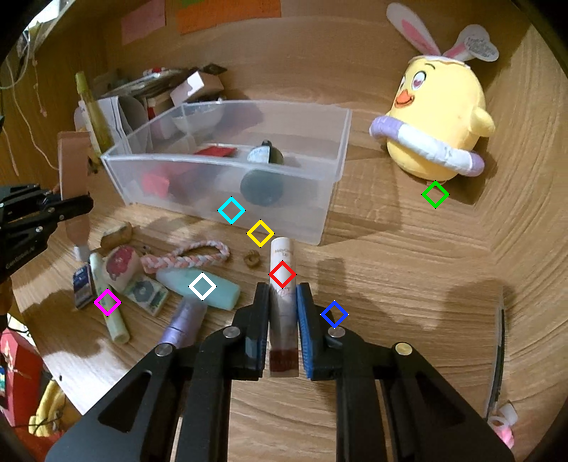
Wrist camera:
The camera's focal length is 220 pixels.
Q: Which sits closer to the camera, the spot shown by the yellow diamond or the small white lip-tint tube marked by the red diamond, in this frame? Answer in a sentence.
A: Between the small white lip-tint tube marked by the red diamond and the spot shown by the yellow diamond, the nearer to the camera turns out to be the small white lip-tint tube marked by the red diamond.
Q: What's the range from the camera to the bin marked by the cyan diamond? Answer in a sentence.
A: From the look of it, the bin marked by the cyan diamond is 0.186 m from the camera.
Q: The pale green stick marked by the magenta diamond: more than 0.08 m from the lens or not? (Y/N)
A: Y
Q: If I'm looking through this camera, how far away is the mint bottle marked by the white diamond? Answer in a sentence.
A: The camera's distance to the mint bottle marked by the white diamond comes out to 0.150 m.
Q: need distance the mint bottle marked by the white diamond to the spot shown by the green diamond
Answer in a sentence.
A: Measured point to point, the mint bottle marked by the white diamond and the spot shown by the green diamond are 0.290 m apart.
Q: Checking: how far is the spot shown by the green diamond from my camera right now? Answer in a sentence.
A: In camera coordinates, the spot shown by the green diamond has a depth of 0.233 m.
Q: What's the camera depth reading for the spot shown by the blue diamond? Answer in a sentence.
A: The camera is separated from the spot shown by the blue diamond by 0.146 m.
